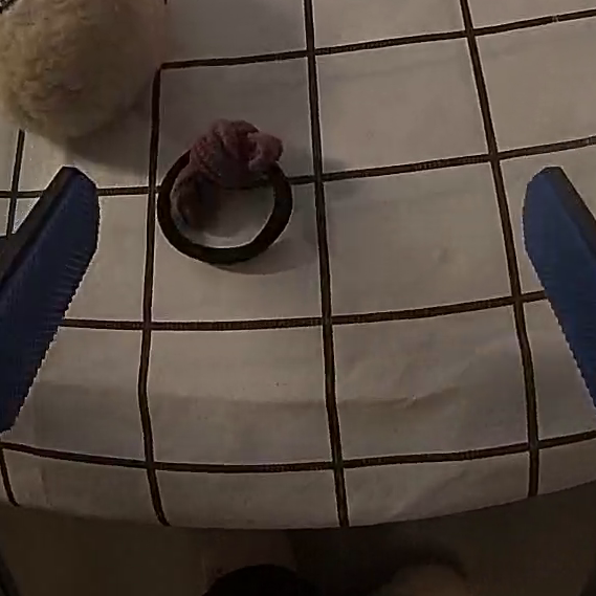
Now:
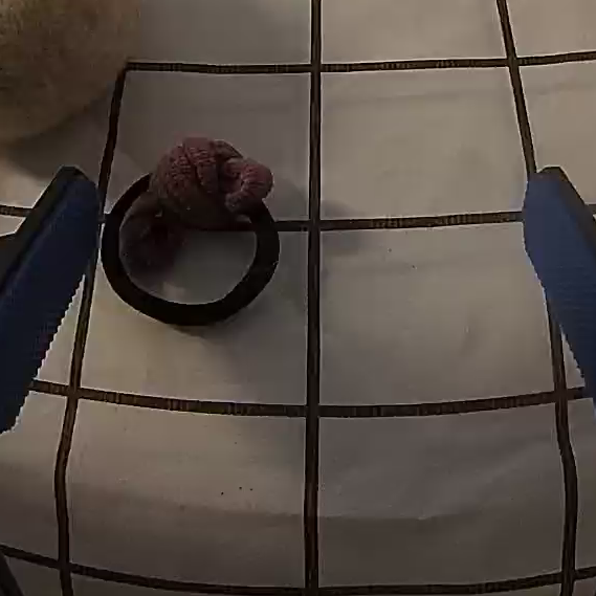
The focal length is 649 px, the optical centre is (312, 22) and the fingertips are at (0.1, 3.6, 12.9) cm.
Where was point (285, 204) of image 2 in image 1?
[295, 164]
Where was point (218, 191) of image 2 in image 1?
[242, 159]
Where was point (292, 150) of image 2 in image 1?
[297, 120]
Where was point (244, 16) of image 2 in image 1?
[250, 13]
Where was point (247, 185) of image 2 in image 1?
[263, 153]
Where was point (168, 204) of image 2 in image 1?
[205, 173]
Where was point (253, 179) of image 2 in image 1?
[267, 148]
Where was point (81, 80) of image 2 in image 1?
[126, 84]
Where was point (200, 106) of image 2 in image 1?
[222, 92]
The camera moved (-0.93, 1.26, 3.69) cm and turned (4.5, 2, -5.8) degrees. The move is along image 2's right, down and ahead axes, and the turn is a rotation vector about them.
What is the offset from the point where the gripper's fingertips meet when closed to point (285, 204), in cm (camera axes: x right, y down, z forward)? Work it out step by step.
Match in image 1: (295, 164)
Lens distortion: small
Without the rotation = (295, 164) rotated by (-4.5, -2, 5.8) degrees = (255, 215)
Shift in x = 255 − 285 = -30 px
Pixels from centre = 255 − 312 = -57 px
Depth = (focal length × move right − pixels from centre × move ahead) / shift = (649 × (-0.93) − (-57) × 3.69) / (-30) = (-603.57 − (-210.33)) / (-30) = -393.24 / (-30) = 13.1 cm
Right of the camera = (x − centre x) × depth / focal length = (285 − 312) × 13.1 / 649 = -0.5 cm
Down from the camera = (y − centre y) × depth / focal length = (204 − 22) × 13.1 / 649 = 3.7 cm
From the fingertips = (right, down, depth) − fingertips = (-0.5, 3.7, 13.1) − (0.1, 3.6, 12.9) = (-0.6, 0.1, 0.2) cm
Between the fingers? yes
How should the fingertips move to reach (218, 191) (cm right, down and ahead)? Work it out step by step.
Match in image 1: (242, 159)
Lens distortion: too large to triangulate
Estimated depth ≈ 12.1 cm
Right of the camera ≈ -1.8 cm
Down from the camera ≈ 3.3 cm
From the fingertips = (right, down, depth) − fingertips = (-1.8, 3.3, 12.1) − (0.1, 3.6, 12.9) = (-1.9, -0.3, -0.8) cm
Between the fingers? yes
